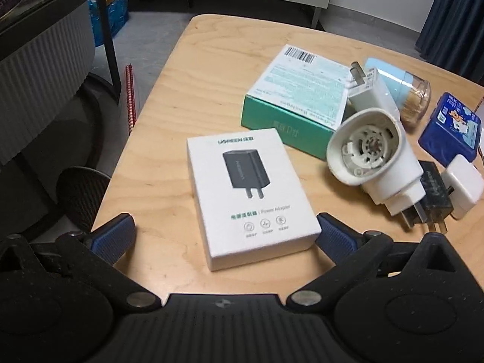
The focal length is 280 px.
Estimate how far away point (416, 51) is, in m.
1.277
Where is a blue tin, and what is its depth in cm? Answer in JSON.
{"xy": [452, 131], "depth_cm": 19.2}
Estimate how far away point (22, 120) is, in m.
0.338
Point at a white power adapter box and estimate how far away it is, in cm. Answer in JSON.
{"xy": [254, 209], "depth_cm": 14.1}
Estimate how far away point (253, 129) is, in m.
0.211
